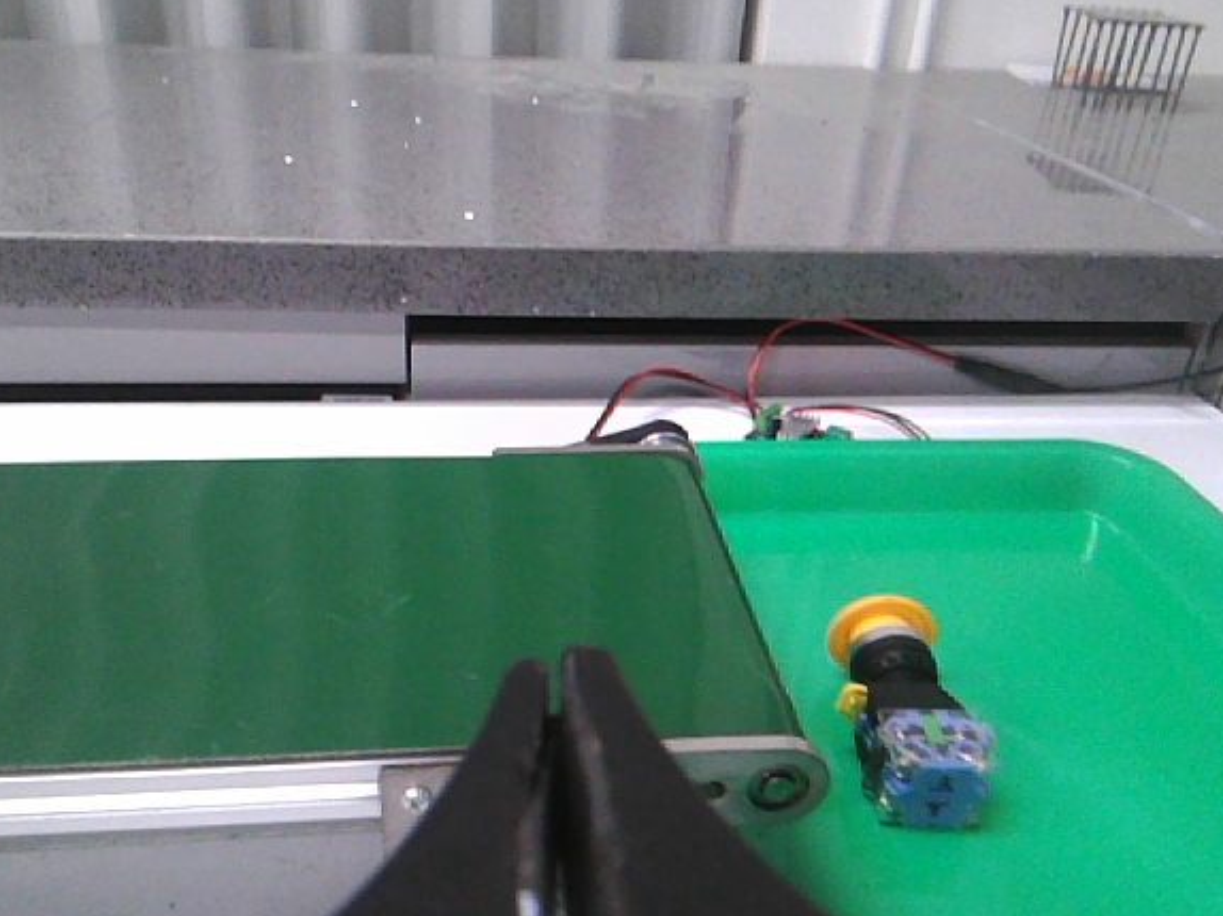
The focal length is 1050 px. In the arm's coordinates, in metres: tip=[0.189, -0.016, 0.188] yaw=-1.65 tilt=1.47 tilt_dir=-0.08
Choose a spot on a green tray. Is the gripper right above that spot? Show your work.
Green tray: at (1074, 569)
Where the gripper would land: below the image
Gap right in the image ≈ 0.217 m
Gap up in the image ≈ 0.294 m
Image right, in the arm's axes = (cos(yaw), sin(yaw)) = (cos(-1.65), sin(-1.65)) = (-0.079, -0.997)
Image up, in the arm's axes = (-sin(yaw), cos(yaw)) = (0.997, -0.079)
Move = gap right × image right + gap up × image up = 0.217 × (-0.079, -0.997) + 0.294 × (0.997, -0.079) = (0.276, -0.240) m
Goal = tip + move = (0.189, -0.016) + (0.276, -0.240) = (0.465, -0.256) m
Distance to move = √(0.276² + (-0.240)²) = 0.366 m
Lined up (within 0.02 m)? 0.366 ≥ 0.02, so no
